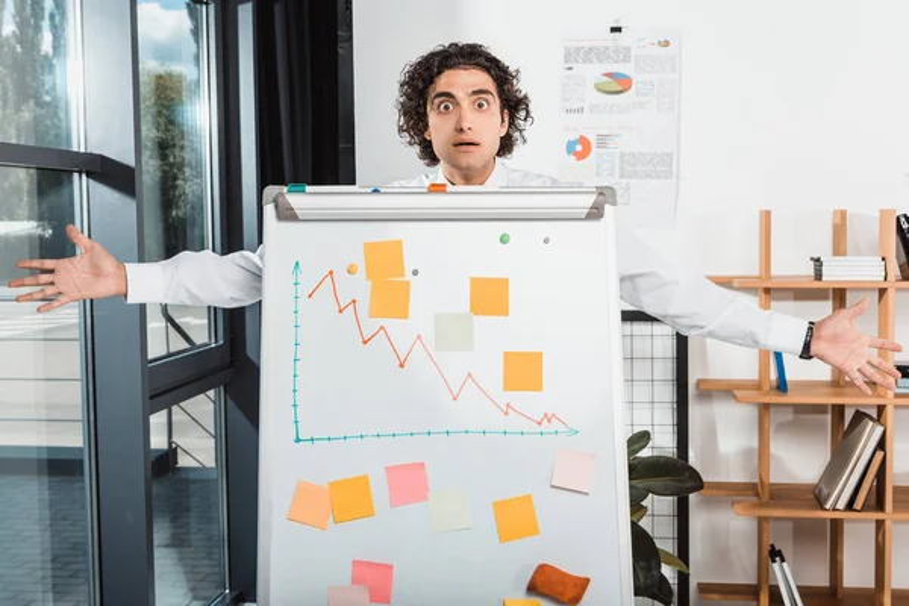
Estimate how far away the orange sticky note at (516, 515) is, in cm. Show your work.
Edge pixels: (511, 497), (520, 539)
Real size ≈ 7.6 cm
Apparent size = √((520 − 511)² + (539 − 497)²) = 43 px
Focal length ≈ 980 px
Distance = focal length × real size / apparent size = 980 × 7.6 / 43 = 173.2 cm
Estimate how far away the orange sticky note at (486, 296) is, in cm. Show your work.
Edge pixels: (469, 296), (509, 296)
Real size ≈ 7.1 cm
Apparent size = 509 − 469 = 40 px
Distance = focal length × real size / apparent size = 980 × 7.1 / 40 = 173.9 cm
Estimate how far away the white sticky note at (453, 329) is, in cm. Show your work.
Edge pixels: (434, 332), (473, 332)
Real size ≈ 7.0 cm
Apparent size = 473 − 434 = 39 px
Distance = focal length × real size / apparent size = 980 × 7.0 / 39 = 175.9 cm
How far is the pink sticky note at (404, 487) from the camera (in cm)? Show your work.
Edge pixels: (405, 463), (411, 504)
Real size ≈ 7.2 cm
Apparent size = √((411 − 405)² + (504 − 463)²) = 41 px
Distance = focal length × real size / apparent size = 980 × 7.2 / 41 = 172.1 cm
